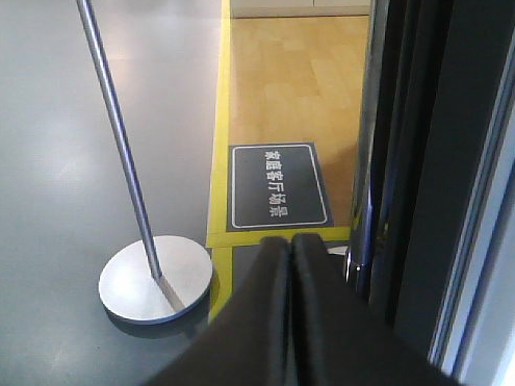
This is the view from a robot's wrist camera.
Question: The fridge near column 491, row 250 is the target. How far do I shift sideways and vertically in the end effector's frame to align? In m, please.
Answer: Right: 0.135 m, then down: 0.120 m

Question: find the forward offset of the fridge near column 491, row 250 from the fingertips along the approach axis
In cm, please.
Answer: 18.5 cm

